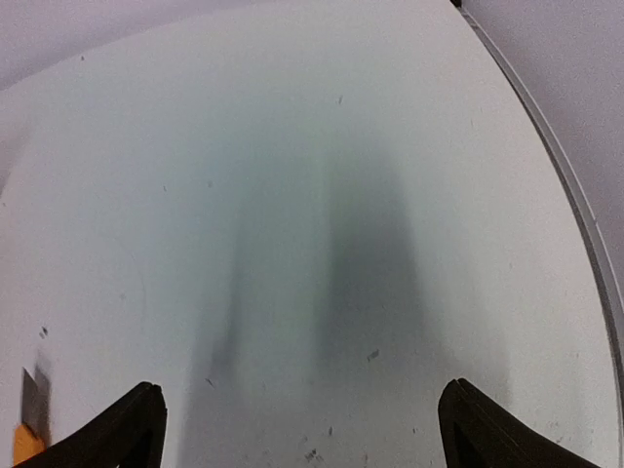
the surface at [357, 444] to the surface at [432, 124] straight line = 18.5 centimeters.
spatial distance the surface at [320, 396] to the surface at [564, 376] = 11.7 centimeters.
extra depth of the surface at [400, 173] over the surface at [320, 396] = 5.0 centimeters.
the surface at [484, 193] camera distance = 16.8 centimeters.
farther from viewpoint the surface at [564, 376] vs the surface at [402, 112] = The surface at [402, 112].
